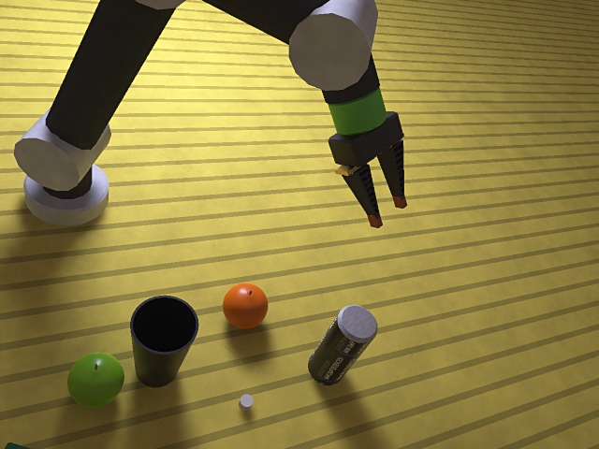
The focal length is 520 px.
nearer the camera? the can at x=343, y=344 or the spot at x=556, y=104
the can at x=343, y=344
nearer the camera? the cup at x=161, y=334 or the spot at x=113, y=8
the spot at x=113, y=8
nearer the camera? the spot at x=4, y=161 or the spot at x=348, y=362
the spot at x=348, y=362
